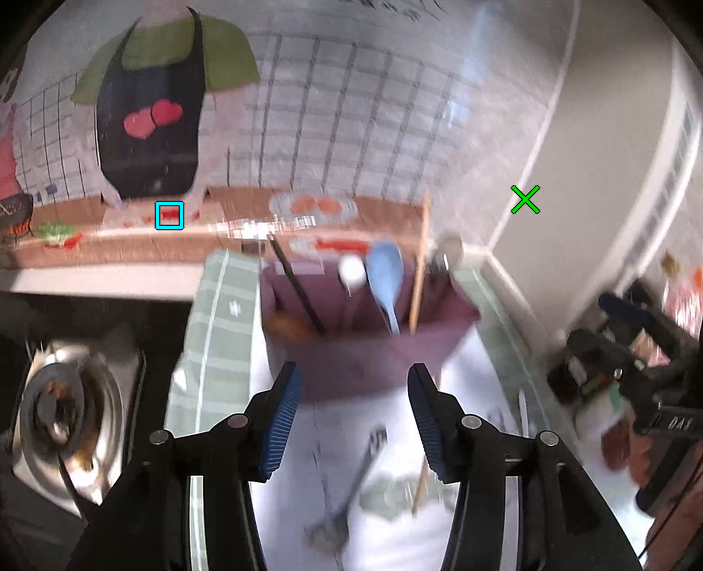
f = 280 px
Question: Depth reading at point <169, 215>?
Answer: ~30.6 centimeters

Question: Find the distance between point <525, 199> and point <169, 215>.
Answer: ~52.9 centimeters

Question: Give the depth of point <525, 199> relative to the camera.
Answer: ~36.2 centimeters

